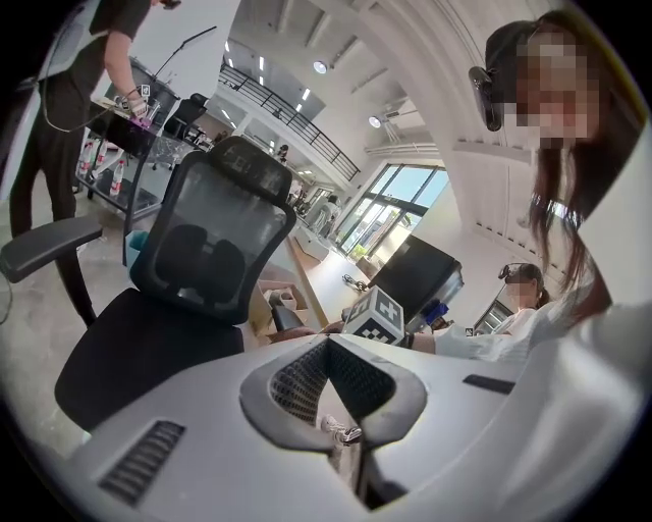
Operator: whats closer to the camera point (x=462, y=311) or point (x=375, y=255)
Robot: point (x=462, y=311)
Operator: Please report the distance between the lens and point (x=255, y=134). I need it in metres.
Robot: 4.53 meters
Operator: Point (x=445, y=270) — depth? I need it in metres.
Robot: 0.70 meters
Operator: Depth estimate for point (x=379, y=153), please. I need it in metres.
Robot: 5.64 meters
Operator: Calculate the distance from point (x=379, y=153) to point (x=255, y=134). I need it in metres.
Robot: 5.09 meters
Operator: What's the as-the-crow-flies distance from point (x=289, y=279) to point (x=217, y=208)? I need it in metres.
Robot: 1.11 meters
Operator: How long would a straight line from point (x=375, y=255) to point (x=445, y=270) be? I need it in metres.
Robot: 4.05 meters
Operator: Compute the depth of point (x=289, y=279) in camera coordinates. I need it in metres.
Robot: 1.54 meters
